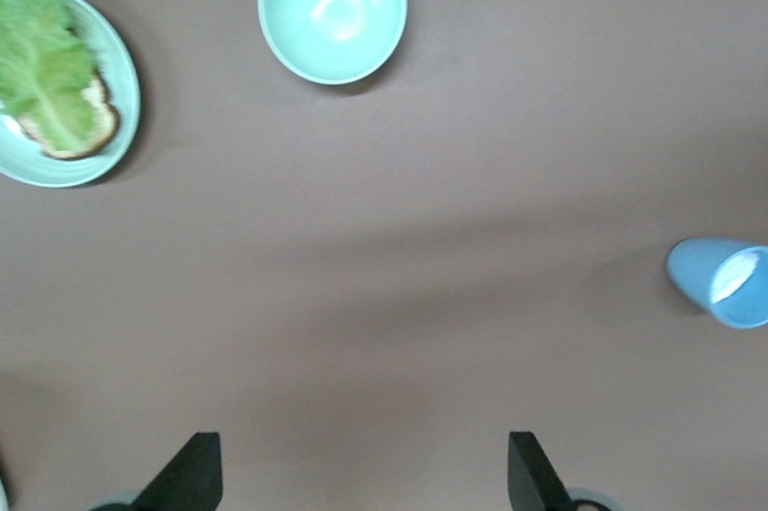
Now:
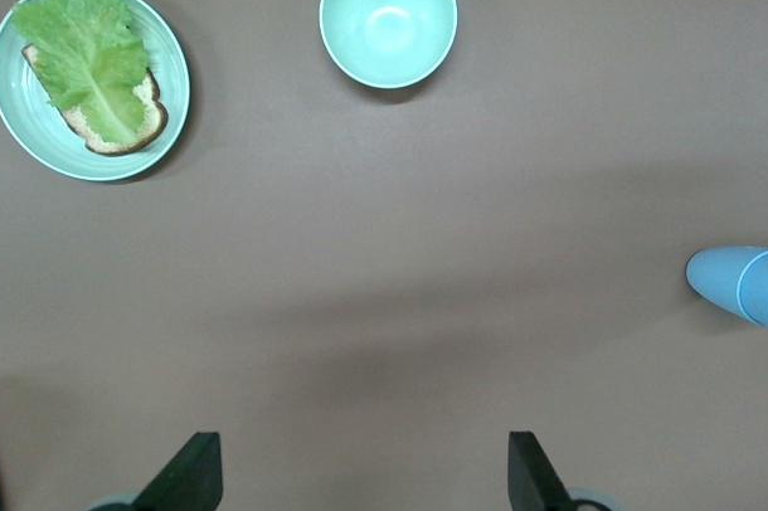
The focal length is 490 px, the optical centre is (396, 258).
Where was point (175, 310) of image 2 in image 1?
[147, 310]
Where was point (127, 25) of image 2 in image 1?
[67, 27]
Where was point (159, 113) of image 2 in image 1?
[110, 116]
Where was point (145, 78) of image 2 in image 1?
[92, 80]
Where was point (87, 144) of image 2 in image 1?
[43, 149]
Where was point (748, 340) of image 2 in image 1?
[733, 331]
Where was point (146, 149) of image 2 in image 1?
[102, 152]
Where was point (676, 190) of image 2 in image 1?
[657, 176]
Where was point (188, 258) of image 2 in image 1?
[155, 259]
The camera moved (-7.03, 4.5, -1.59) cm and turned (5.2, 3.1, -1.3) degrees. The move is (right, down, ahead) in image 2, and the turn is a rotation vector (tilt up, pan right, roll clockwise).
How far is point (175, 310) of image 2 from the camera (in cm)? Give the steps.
Match in image 1: (147, 310)
Lens distortion: small
Corrected for the turn = (147, 310) rotated by (-5.2, -3.1, 1.3) degrees = (107, 352)
Disparity in x = 107 − 175 = -68 px
Pixels from centre = 107 − 396 = -289 px
Depth = (focal length × move right − pixels from centre × move ahead) / disparity = (490 × (-7.03) − (-289) × (-1.59)) / (-68) = (-3444.7 − 459.51) / (-68) = -3904.21 / (-68) = 57.4 cm
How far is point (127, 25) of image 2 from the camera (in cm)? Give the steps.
Match in image 1: (67, 27)
Lens distortion: small
Corrected for the turn = (67, 27) rotated by (-5.2, -3.1, 1.3) degrees = (46, 64)
Disparity in x = 46 − 127 = -81 px
Pixels from centre = 46 − 396 = -350 px
Depth = (focal length × move right − pixels from centre × move ahead) / disparity = (490 × (-7.03) − (-350) × (-1.59)) / (-81) = (-3444.7 − 556.5) / (-81) = -4001.2 / (-81) = 49.4 cm
